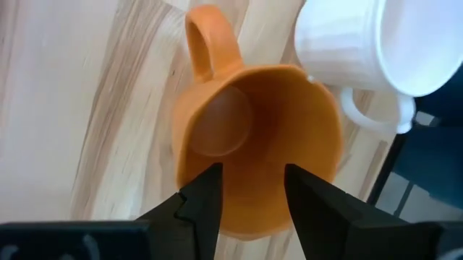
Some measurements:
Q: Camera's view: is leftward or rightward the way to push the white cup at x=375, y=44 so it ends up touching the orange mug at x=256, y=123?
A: leftward
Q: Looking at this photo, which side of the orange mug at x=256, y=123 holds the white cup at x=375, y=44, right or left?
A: right
